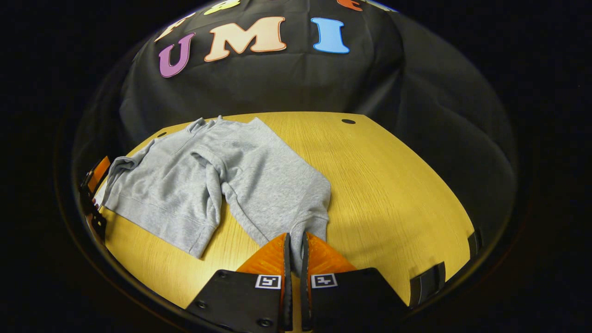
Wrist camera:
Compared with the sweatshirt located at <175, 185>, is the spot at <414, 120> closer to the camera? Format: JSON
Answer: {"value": false}
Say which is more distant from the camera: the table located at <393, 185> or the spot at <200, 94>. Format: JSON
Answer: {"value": "spot at <200, 94>"}
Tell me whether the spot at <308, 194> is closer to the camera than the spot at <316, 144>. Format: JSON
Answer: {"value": true}
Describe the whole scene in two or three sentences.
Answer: A grey garment lies loosely spread on a light wooden table, seen through a wide fisheye lens. Black fabric hangs behind the table with colourful letters on it, including a purple U, a pale orange M and a blue I. A two-fingered gripper with orange and black parts and small square markers reaches in from the bottom.
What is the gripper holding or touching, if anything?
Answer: The gripper's fingertips are at the lower edge of the grey garment and seem to be touching it, though it's hard to tell whether they are gripping it.
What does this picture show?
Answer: It shows a gripper's view of a grey piece of clothing on a wooden table, with a black cloth backdrop decorated with colourful letters.
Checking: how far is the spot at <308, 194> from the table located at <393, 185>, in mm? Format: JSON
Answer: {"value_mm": 168}
